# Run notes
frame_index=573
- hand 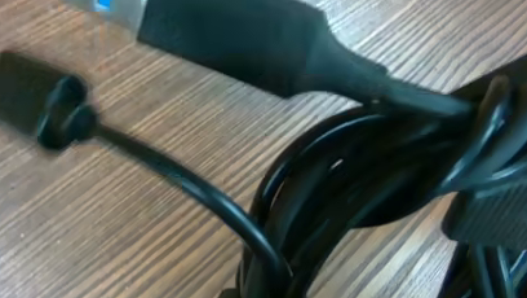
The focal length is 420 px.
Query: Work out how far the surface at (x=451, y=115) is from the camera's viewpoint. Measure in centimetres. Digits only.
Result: 7.4
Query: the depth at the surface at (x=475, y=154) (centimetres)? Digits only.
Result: 7.5
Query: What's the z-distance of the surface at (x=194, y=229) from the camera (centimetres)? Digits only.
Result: 21.9
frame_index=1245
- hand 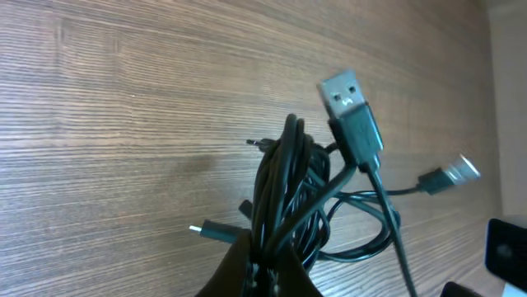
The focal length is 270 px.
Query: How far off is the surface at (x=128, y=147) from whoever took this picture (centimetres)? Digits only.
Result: 21.0
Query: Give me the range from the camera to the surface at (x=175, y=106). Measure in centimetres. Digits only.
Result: 23.3
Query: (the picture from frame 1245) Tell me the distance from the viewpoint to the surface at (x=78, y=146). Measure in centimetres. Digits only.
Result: 19.2
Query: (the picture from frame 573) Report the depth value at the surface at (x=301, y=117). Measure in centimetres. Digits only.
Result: 25.2
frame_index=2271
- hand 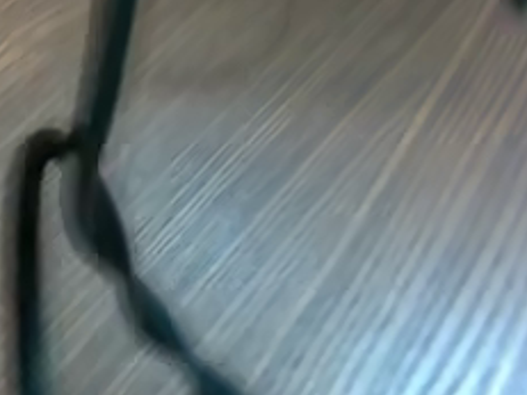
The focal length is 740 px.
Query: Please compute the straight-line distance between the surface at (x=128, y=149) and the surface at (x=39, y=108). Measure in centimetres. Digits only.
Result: 3.2
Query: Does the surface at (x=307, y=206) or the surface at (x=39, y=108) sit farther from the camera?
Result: surface at (x=307, y=206)
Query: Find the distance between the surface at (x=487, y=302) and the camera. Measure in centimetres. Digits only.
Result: 29.7
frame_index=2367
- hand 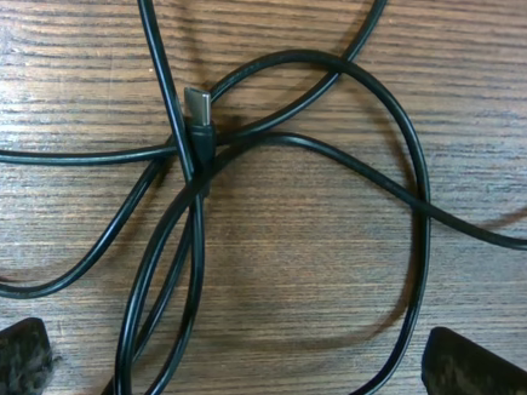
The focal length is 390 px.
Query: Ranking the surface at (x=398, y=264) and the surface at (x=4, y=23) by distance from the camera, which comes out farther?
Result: surface at (x=398, y=264)
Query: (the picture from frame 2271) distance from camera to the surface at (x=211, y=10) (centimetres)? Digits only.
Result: 29.2
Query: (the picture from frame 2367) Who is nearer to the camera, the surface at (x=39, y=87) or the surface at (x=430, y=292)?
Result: surface at (x=39, y=87)
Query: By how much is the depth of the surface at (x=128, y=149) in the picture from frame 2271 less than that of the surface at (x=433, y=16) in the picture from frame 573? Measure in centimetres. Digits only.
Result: 6.1
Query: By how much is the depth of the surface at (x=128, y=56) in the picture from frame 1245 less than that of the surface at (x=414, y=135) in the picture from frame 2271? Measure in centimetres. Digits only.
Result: 10.3
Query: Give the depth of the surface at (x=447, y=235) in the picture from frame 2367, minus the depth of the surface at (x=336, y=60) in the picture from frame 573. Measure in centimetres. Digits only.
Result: 6.6
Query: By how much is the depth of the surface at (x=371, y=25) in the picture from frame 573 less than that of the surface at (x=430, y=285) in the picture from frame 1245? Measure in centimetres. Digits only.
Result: 19.1
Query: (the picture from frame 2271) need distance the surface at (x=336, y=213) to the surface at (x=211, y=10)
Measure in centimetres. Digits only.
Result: 9.1
